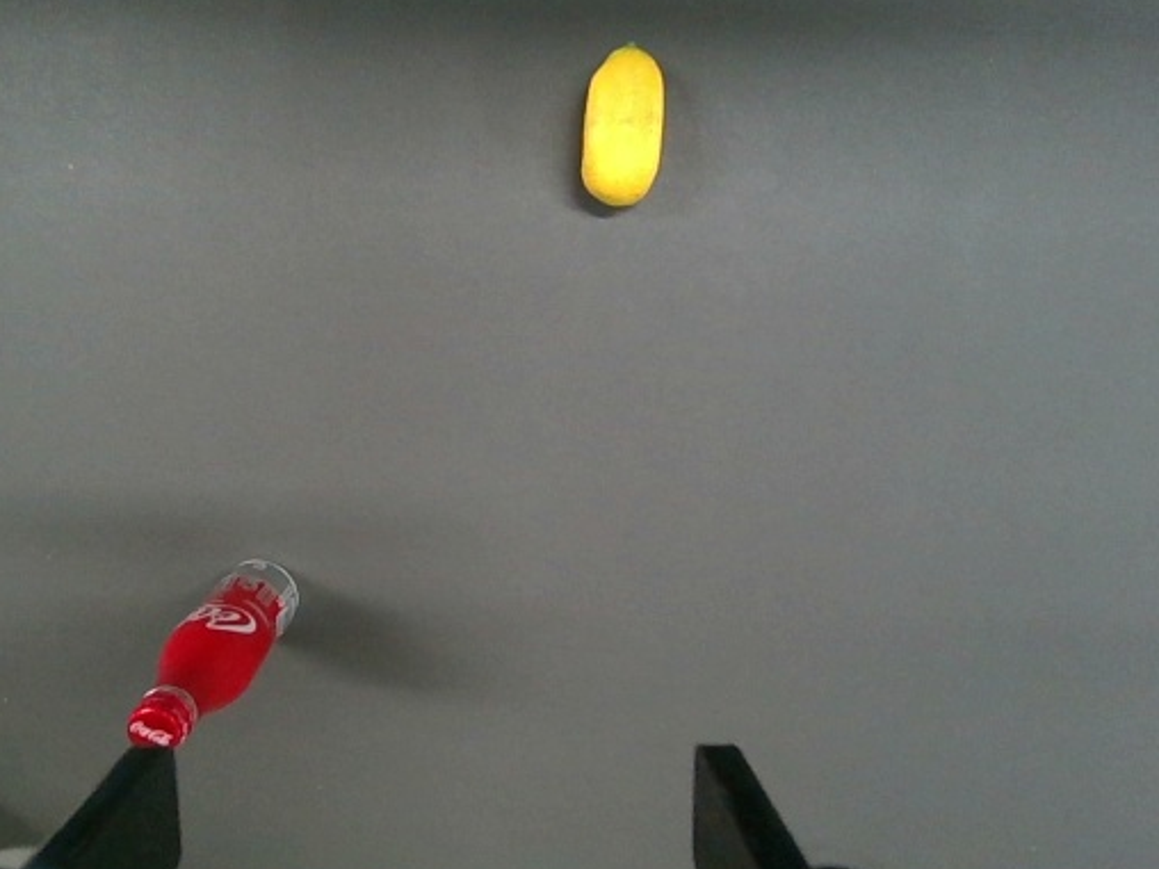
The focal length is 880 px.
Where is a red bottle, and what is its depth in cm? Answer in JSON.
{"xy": [213, 653], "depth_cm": 47.4}
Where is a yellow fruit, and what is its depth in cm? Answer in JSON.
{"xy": [619, 135], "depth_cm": 49.3}
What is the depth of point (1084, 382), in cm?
57.0
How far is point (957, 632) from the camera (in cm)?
60.5
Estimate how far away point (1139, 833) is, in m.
0.637
